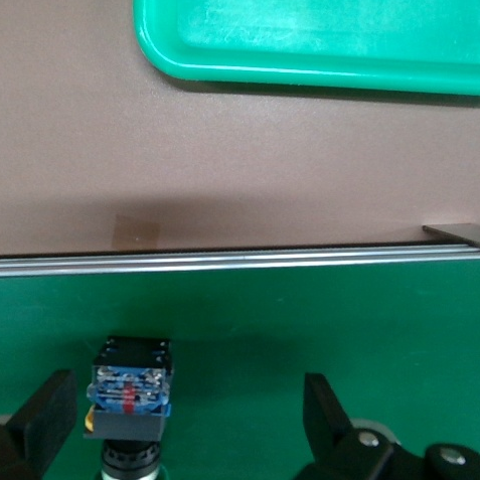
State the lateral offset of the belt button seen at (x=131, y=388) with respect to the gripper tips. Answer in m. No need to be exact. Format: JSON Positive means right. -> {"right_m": -0.03}
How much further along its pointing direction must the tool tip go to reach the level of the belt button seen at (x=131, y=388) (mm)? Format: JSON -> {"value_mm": 12}
